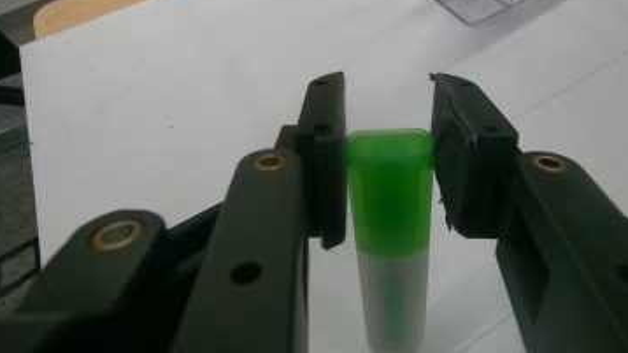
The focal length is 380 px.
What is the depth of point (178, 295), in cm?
6.5
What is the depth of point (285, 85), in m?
0.294
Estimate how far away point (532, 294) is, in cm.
7.4
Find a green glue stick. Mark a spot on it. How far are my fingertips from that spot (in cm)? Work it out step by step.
Where the fingertips would meet: pixel (379, 125), depth ≈ 10.8 cm
Green glue stick: pixel (390, 155), depth ≈ 9.9 cm
Ahead = object depth - fingertip depth = 9.9 - 10.8 = -0.9 cm
Right of the fingertips ≈ 0.2 cm
Down from the fingertips ≈ 0.8 cm
Straight-line distance = √(ahead² + right² + down²) = √((-0.9)² + 0.2² + 0.8²) = 1.2 cm
